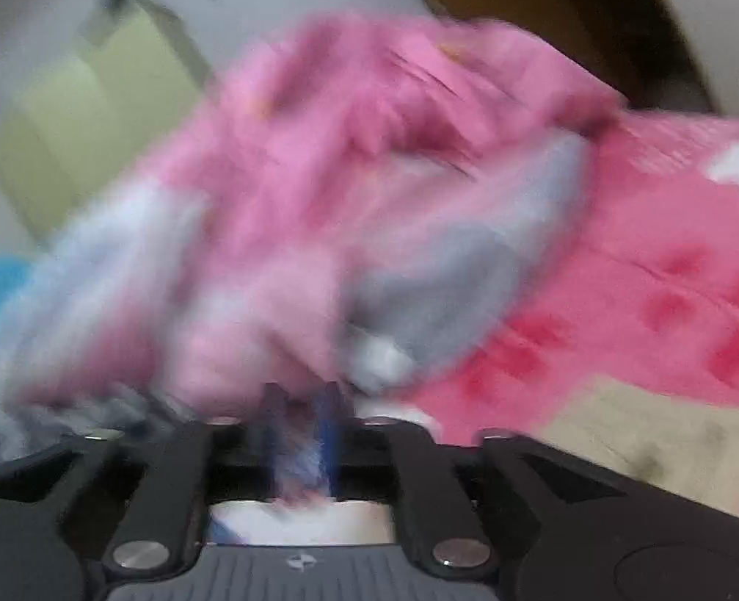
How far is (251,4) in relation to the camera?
2241 millimetres

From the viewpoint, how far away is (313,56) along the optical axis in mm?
924

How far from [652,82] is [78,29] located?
2.88 m

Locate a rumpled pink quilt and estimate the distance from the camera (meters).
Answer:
(344, 173), 0.778 meters

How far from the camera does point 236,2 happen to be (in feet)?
7.34

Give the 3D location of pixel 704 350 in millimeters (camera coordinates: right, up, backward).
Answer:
(227, -36, -319)

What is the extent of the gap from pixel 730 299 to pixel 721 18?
148.6cm

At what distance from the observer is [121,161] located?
2068 millimetres

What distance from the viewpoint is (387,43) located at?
2.991 ft

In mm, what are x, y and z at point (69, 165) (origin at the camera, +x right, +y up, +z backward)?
(-1274, 569, -2038)

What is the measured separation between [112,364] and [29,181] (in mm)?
1976

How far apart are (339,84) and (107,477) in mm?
893

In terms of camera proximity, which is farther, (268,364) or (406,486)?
(268,364)

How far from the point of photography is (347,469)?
88mm

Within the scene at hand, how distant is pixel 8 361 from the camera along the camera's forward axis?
62.2cm

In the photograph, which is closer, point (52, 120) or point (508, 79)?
point (508, 79)

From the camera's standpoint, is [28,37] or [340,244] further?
[28,37]

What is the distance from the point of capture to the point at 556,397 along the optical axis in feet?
1.26
